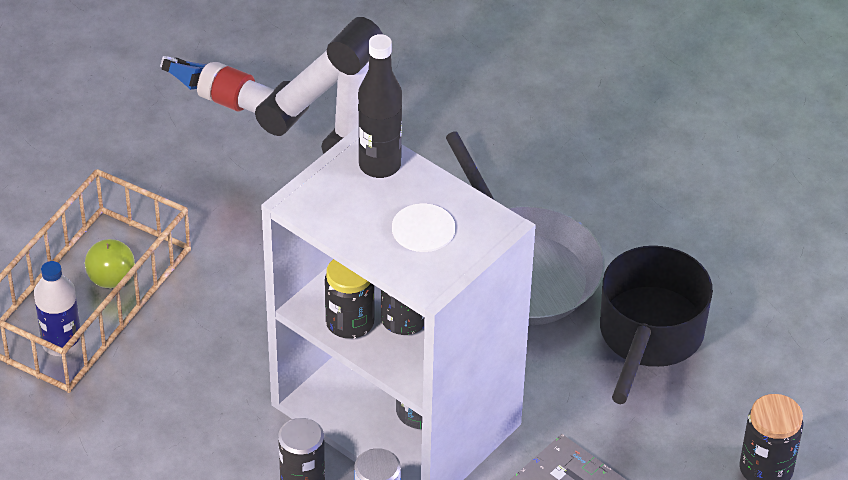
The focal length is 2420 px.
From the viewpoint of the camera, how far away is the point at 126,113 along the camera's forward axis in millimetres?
4105

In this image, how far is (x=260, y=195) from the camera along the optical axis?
3979 millimetres

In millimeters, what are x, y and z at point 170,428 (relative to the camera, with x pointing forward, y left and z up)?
(3648, 382, -284)

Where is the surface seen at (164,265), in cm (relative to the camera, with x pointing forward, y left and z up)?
(387.2, 41.5, -4.1)

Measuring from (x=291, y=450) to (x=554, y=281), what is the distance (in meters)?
0.600

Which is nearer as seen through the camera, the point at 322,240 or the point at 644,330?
the point at 322,240

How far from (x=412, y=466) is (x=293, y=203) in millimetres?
477

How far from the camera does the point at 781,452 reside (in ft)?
11.547

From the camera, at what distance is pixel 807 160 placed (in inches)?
159.59

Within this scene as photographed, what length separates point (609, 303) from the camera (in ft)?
12.155

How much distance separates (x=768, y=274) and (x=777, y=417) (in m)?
0.422

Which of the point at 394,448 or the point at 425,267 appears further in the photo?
the point at 394,448

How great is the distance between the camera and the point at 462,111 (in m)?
4.120

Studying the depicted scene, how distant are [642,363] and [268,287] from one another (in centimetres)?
63.3

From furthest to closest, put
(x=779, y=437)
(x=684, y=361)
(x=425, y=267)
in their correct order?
(x=684, y=361)
(x=779, y=437)
(x=425, y=267)

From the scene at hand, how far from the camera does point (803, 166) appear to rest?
13.268ft

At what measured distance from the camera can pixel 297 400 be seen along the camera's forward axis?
12.032 ft

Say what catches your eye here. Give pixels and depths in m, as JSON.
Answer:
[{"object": "pot", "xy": [653, 309], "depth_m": 3.819}, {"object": "jar", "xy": [771, 438], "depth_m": 3.503}]
